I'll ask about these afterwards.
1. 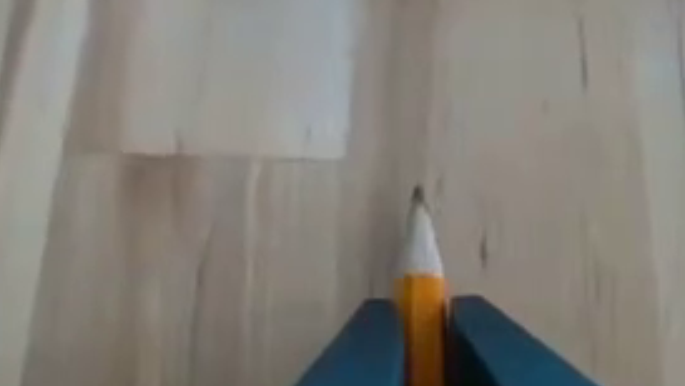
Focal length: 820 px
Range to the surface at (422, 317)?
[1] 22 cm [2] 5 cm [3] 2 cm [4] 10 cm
4
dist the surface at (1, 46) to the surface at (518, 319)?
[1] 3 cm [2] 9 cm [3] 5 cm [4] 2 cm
2
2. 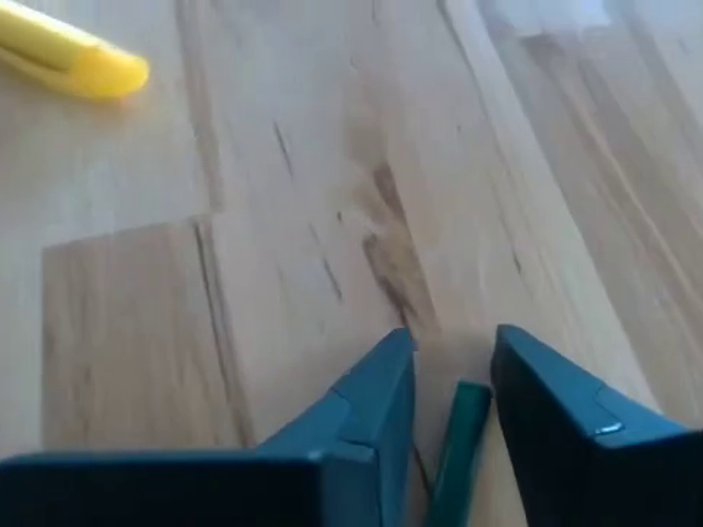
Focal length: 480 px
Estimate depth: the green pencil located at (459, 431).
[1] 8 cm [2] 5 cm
1
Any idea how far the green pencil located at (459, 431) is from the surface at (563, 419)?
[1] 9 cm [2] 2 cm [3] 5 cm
2
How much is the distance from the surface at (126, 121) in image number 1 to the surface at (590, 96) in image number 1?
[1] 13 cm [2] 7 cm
2
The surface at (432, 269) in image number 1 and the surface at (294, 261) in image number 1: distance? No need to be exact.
2 cm
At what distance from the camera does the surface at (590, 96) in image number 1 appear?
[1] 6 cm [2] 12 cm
2
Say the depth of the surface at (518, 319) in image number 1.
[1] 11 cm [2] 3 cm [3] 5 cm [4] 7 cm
1
